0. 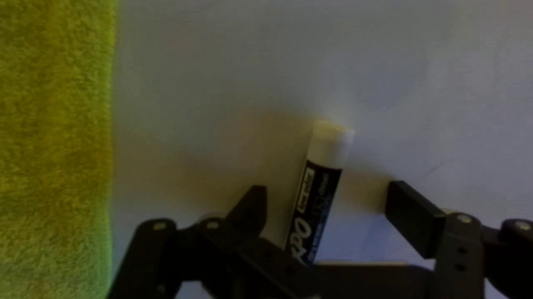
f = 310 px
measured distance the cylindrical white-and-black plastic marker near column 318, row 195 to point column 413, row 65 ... 7.6 cm.
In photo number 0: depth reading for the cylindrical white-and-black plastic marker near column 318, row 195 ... 14.3 cm.
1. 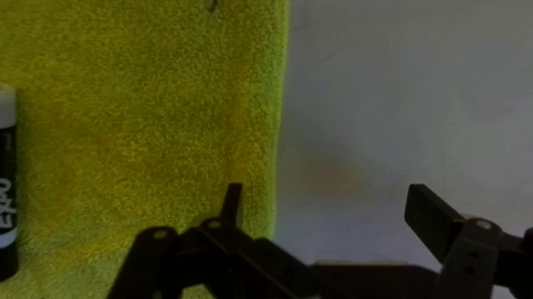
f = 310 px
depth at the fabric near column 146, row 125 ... 16.7 cm.
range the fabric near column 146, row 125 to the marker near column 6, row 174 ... 8.4 cm.
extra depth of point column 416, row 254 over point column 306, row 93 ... 3.7 cm.
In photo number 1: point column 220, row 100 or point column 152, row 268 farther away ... Point column 220, row 100.
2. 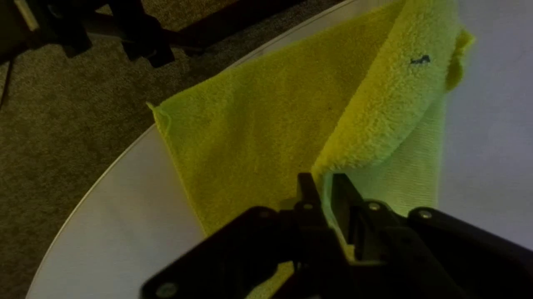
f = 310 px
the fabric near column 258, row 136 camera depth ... 23.7 cm.
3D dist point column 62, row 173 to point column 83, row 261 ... 113.9 cm.
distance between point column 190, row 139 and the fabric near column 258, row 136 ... 5.5 cm.
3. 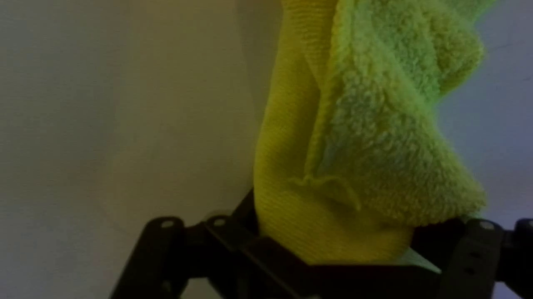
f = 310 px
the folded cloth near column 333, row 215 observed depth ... 13.0 cm.
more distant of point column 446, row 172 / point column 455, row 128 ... Point column 455, row 128.
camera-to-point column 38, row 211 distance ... 17.0 cm.
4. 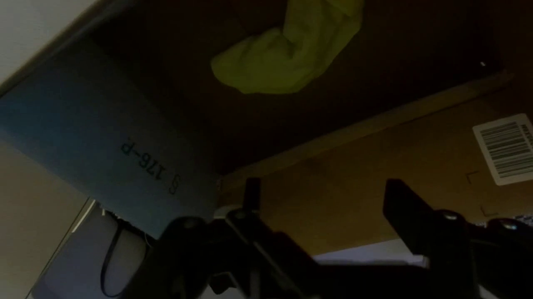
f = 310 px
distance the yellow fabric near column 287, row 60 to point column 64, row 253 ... 80.8 cm.
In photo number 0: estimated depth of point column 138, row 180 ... 15.0 cm.
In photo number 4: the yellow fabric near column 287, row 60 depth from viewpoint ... 42.4 cm.
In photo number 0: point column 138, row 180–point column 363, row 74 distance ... 12.0 cm.
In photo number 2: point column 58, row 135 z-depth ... 119.6 cm.
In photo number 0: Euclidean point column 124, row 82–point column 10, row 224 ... 8.9 cm.
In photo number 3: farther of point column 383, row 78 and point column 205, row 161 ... Point column 205, row 161.
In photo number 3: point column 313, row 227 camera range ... 12.9 cm.
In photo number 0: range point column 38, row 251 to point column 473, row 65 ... 22.9 cm.
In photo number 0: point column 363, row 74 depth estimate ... 14.4 cm.
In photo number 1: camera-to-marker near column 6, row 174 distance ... 17.1 cm.
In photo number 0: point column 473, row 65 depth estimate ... 14.7 cm.
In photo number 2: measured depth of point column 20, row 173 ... 127.8 cm.
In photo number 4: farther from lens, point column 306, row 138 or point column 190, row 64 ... Point column 306, row 138.
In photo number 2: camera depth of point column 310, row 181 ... 15.5 cm.
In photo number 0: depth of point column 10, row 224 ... 14.5 cm.
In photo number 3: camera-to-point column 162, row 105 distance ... 15.2 cm.
